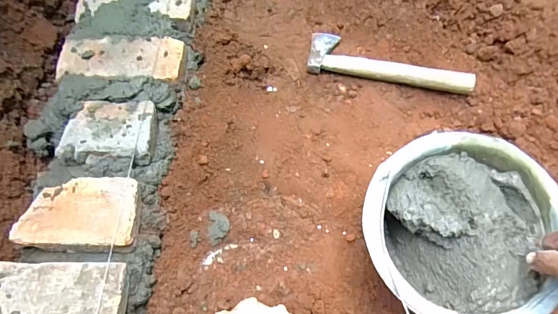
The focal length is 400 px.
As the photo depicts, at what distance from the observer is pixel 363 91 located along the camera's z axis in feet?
2.58

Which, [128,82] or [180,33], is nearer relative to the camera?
[128,82]

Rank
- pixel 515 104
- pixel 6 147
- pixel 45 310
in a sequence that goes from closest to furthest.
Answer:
pixel 45 310 < pixel 6 147 < pixel 515 104

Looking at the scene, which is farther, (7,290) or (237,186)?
(237,186)

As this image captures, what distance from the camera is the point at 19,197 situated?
65.8cm

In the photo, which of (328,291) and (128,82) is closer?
(328,291)

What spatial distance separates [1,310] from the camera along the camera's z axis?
1.753 ft

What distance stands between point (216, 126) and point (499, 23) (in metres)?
0.60

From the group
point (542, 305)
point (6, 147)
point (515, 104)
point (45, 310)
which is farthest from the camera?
point (515, 104)

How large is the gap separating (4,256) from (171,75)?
0.40 m

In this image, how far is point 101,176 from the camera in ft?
2.17

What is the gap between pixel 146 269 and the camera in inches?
24.20

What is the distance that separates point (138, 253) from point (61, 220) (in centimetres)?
12.1

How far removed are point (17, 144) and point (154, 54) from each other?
0.919ft

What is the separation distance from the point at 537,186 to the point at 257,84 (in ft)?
1.60

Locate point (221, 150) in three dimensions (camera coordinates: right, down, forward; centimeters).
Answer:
(-9.8, -1.1, 68.5)

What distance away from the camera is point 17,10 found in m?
0.76

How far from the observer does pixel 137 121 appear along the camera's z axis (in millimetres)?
684

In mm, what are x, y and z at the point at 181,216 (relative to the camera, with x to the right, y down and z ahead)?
(-158, 97, 655)

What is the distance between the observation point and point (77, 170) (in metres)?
0.66

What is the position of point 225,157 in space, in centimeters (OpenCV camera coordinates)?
(-9.1, 0.1, 68.5)

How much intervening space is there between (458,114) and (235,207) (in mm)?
447

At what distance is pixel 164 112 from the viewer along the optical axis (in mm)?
733
